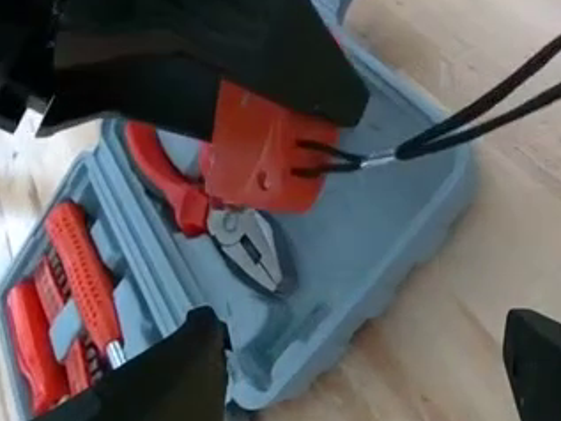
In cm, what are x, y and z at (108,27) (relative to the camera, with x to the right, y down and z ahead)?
(-3.5, -3.7, 12.2)

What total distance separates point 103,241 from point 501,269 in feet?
0.685

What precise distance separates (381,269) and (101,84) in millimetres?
105

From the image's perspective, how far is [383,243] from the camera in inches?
7.90

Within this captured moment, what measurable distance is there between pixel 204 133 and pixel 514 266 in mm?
108

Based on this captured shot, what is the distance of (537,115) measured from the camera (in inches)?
7.15

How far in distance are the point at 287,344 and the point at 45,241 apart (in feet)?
0.634

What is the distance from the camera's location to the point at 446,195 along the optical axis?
0.565ft

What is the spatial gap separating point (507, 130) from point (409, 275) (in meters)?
0.058

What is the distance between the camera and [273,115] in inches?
6.15

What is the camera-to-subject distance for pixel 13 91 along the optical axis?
7.50 inches

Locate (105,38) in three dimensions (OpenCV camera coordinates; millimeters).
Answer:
(-36, -36, 126)

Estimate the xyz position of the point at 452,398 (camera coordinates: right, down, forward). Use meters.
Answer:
(0.054, 0.059, 0.174)

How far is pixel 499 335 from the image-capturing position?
170 mm

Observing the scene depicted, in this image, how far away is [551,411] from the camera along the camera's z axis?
0.283 ft

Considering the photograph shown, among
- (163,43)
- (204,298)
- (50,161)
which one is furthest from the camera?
(50,161)

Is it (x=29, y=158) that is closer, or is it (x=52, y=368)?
(x=52, y=368)

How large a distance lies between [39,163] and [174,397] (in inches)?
15.48

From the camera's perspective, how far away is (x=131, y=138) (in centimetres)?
29.8

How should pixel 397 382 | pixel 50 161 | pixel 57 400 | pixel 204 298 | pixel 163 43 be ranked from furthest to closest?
pixel 50 161 → pixel 57 400 → pixel 204 298 → pixel 397 382 → pixel 163 43

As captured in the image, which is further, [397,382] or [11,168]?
[11,168]

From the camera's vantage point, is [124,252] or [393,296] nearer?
[393,296]

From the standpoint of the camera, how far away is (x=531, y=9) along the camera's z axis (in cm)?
19.3
